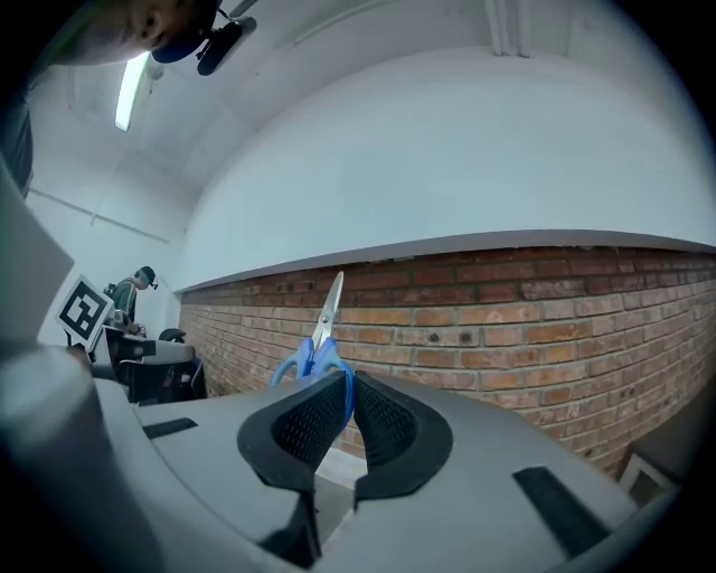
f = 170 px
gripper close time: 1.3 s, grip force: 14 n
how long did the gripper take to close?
1.3 s
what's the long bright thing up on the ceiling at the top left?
it's a fluorescent-style light.
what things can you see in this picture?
there's a pair of scissors, gripper jaws, a brick wall, a white wall, a ceiling light, a black and white marker and a person in a cap.
Please compute the straight-line distance between the blue handles located at column 317, row 360 and pixel column 266, row 259. Measure in cm. Format: JSON
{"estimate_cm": 59.9}
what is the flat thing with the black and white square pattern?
it's a printed fiducial marker, like an aruco tag.
